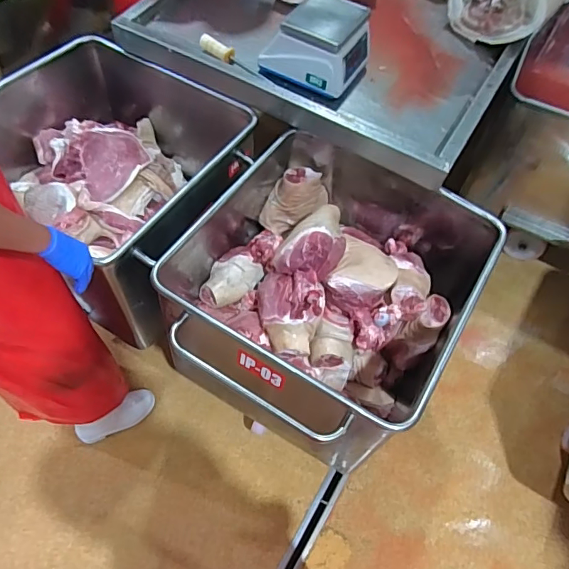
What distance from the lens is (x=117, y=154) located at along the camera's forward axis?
1385mm

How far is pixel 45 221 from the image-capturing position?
4.221 ft

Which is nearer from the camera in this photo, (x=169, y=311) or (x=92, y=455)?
(x=169, y=311)

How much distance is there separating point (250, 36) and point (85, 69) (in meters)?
0.518

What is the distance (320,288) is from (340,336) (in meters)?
0.134

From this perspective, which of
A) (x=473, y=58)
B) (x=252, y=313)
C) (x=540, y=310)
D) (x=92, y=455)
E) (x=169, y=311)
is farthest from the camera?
(x=540, y=310)

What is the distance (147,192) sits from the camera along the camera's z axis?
1422mm

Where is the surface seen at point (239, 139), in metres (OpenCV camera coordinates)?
(-0.124, -0.375, 1.276)

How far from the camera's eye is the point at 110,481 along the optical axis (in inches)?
53.09

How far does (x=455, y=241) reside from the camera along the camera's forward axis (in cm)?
146.8

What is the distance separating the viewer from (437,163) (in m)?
1.202

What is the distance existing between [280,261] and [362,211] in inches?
18.75

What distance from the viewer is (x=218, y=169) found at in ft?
3.980

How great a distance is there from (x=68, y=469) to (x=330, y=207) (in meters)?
1.102

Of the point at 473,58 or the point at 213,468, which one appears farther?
the point at 473,58

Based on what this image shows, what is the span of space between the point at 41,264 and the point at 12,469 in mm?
824

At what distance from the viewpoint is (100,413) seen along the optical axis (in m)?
1.321

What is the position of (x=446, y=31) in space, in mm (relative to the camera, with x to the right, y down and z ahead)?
(515, -801, 1644)

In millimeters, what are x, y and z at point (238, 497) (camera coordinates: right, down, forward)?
(-142, 655, 1360)

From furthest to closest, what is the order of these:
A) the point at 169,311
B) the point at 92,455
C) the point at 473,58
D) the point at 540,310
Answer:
the point at 540,310, the point at 473,58, the point at 92,455, the point at 169,311

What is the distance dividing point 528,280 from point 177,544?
1681 millimetres

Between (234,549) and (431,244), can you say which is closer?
(234,549)

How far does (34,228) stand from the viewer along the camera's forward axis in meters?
0.761
